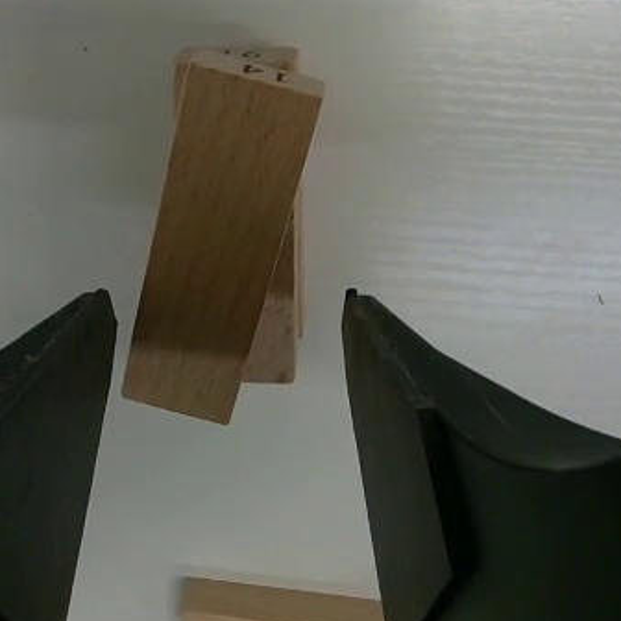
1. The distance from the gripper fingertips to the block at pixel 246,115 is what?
1.6 inches
